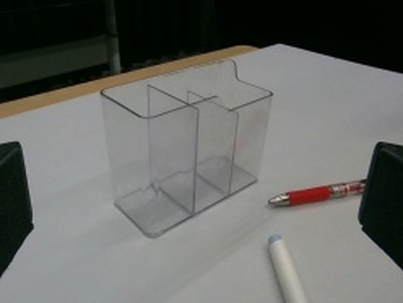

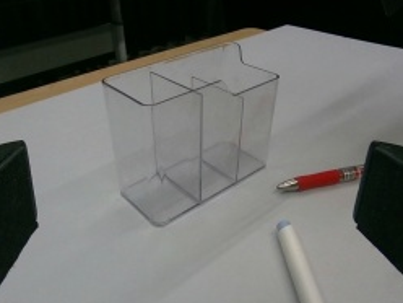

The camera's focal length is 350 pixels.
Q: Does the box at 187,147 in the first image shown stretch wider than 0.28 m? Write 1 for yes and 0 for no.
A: 0
